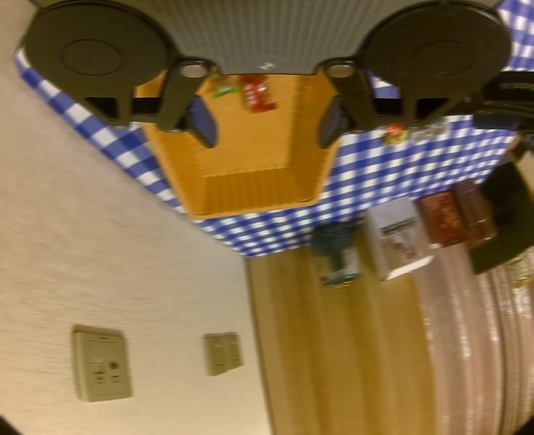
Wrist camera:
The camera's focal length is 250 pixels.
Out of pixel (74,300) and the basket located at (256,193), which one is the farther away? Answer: The basket located at (256,193)
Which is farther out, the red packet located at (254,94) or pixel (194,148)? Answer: Pixel (194,148)
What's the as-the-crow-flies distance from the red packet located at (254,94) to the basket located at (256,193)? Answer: 17.7 cm
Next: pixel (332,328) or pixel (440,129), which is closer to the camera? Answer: Pixel (440,129)
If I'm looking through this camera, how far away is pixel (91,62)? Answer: 4.5 cm
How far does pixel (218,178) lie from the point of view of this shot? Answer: 40.7 cm
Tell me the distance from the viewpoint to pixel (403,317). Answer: 59.2 cm
